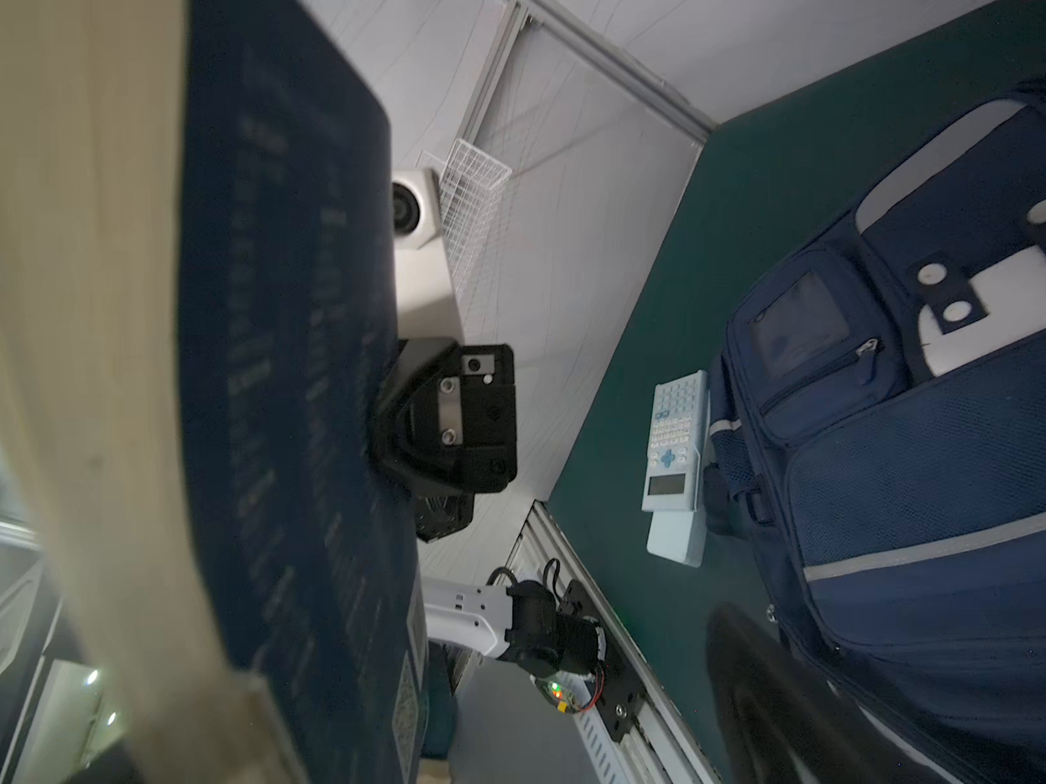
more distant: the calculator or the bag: calculator
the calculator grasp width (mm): 69
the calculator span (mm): 155
